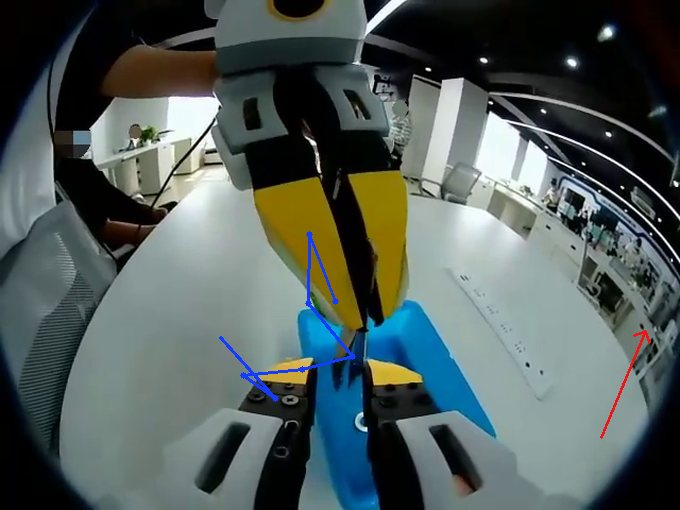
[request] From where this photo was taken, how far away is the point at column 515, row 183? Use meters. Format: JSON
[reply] {"answer_m": 3.72}
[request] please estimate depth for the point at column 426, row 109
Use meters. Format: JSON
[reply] {"answer_m": 3.52}
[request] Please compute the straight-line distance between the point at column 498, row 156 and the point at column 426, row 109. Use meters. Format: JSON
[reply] {"answer_m": 1.97}
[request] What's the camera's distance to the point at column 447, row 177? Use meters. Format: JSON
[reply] {"answer_m": 2.25}
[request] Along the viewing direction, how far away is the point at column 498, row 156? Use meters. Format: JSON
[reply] {"answer_m": 3.74}
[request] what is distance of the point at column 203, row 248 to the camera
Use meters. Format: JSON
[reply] {"answer_m": 0.32}
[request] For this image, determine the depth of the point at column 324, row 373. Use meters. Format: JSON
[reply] {"answer_m": 0.19}
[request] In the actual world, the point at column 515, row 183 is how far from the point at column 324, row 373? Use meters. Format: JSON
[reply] {"answer_m": 5.60}
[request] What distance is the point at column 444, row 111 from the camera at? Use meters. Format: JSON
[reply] {"answer_m": 3.16}
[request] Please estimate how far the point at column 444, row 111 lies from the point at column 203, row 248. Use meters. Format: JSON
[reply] {"answer_m": 4.48}
